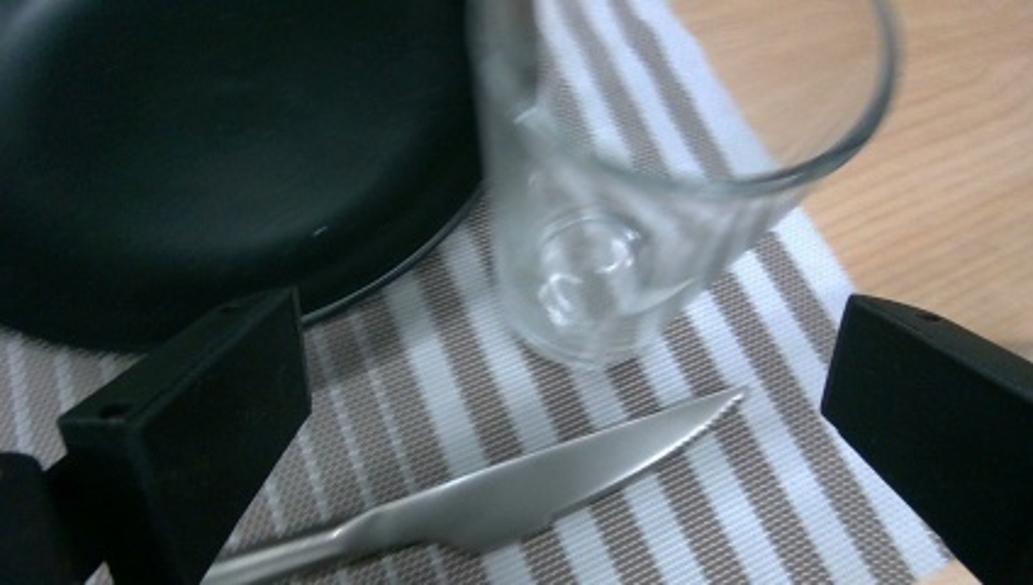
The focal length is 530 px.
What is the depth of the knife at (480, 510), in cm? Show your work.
Real size ≈ 2.2 cm
Endpoints: (468, 473), (493, 549)
Size in the image = sqrt((493 - 468)^2 + (549 - 473)^2) = 80 px
Depth = focal length * real size / size in the image = 530 * 2.2 / 80 = 14.6 cm
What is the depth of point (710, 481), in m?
0.16
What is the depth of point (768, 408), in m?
0.17
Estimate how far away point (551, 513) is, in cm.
15.2
